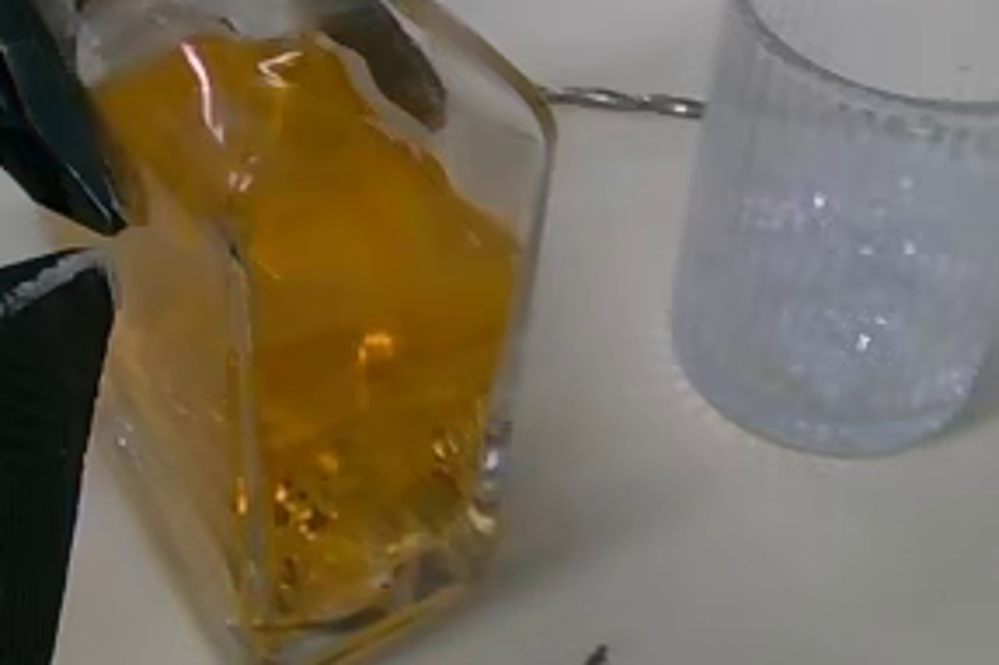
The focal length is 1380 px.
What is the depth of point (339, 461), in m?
0.208
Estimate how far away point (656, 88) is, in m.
0.369
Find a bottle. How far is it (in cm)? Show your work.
Position in the image: (328, 161)
Edge pixels: (126, 212), (543, 182)
Span in pixels = √((543 − 126)² + (212 − 182)²) = 418 px
Physical span ≈ 5.9 cm
Depth = focal length × physical span / span in pixels = 1380 × 5.9 / 418 = 19.5 cm
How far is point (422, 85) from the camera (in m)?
0.188
